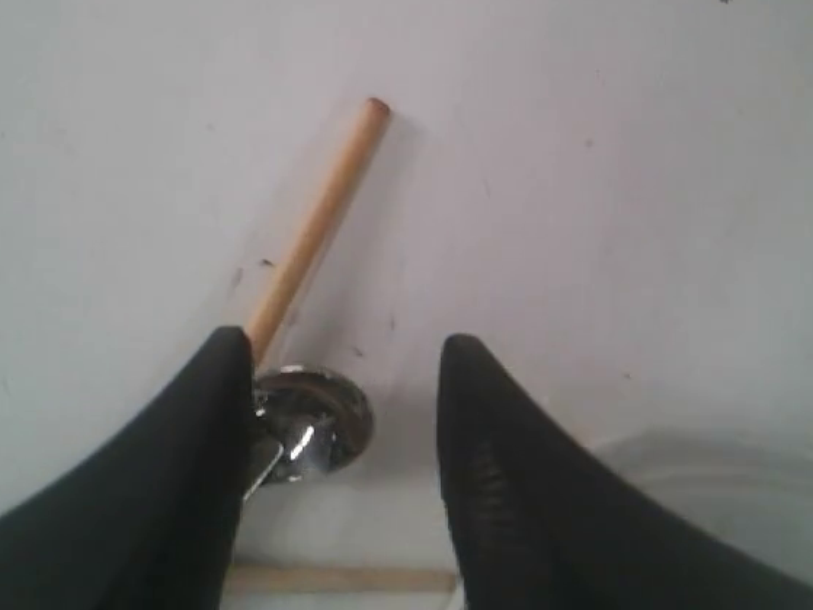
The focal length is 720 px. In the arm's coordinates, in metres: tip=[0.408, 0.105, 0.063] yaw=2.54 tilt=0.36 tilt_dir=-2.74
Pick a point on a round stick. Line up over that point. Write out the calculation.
Round stick: pixel (322, 220)
Spot straight below the gripper: (304, 343)
Offset right in the picture ≈ 0.004 m
Offset up in the picture ≈ 0.031 m
Picture right, in the arm's axes = (cos(yaw), sin(yaw)) = (cos(2.54), sin(2.54)) = (-0.824, 0.566)
Picture up, in the arm's axes = (-sin(yaw), cos(yaw)) = (-0.566, -0.824)
Move = offset right × picture right + offset up × picture up = 0.004 × (-0.824, 0.566) + 0.031 × (-0.566, -0.824) = (-0.021, -0.023) m
Target = tip + move = (0.408, 0.105) + (-0.021, -0.023) = (0.387, 0.082) m
Length of the move = √((-0.021)² + (-0.023)²) = 0.031 m
Lined up before the move (within 0.02 m)? 0.031 ≥ 0.02, so no
